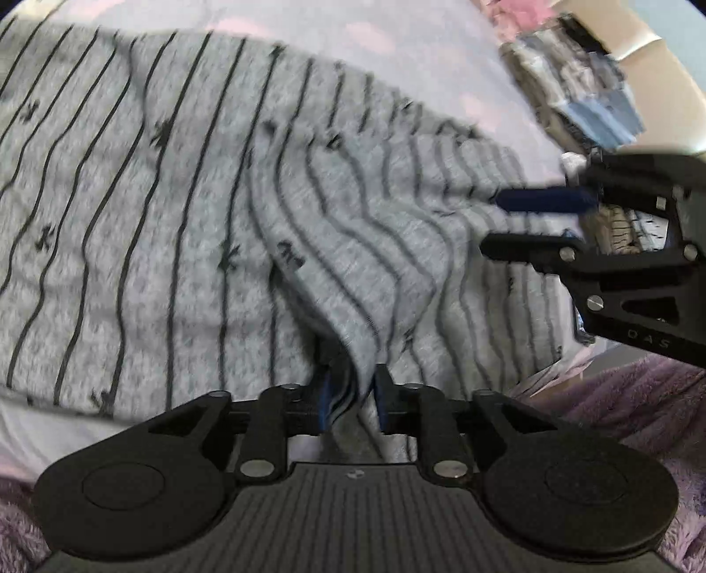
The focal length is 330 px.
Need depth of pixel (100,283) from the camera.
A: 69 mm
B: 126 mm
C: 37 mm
B
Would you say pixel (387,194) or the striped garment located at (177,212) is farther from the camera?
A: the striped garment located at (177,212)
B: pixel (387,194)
B
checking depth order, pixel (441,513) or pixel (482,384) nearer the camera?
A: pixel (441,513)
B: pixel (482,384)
A
